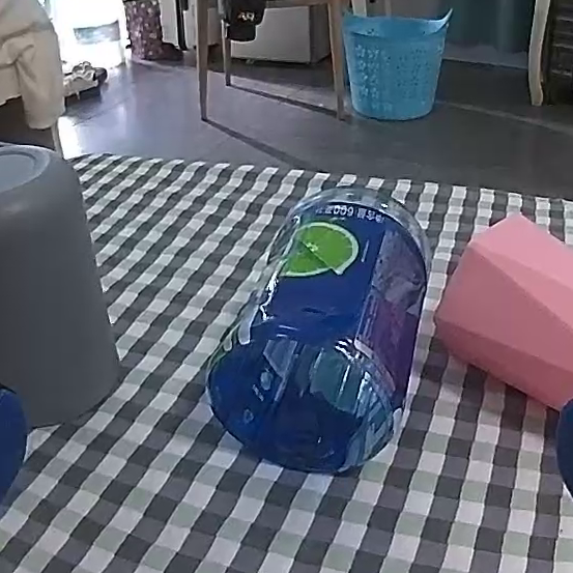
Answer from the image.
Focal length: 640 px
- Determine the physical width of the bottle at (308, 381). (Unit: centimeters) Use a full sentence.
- The physical width of the bottle at (308, 381) comes out to 5.9 centimeters.
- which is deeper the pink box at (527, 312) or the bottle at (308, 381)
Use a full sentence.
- Out of the pink box at (527, 312) and the bottle at (308, 381), the one further from the camera is the pink box.
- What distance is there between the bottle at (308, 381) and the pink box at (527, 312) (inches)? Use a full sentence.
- The bottle at (308, 381) and the pink box at (527, 312) sit about 3.6 inches from each other.
